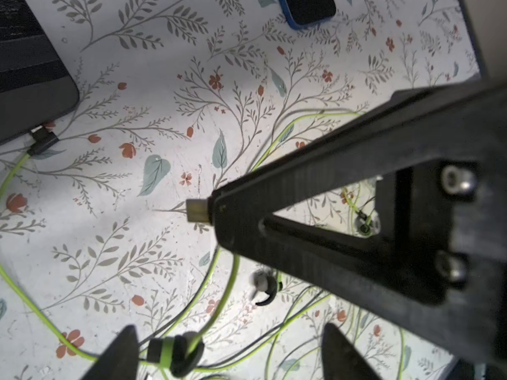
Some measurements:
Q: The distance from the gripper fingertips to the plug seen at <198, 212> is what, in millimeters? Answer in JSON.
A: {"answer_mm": 41}
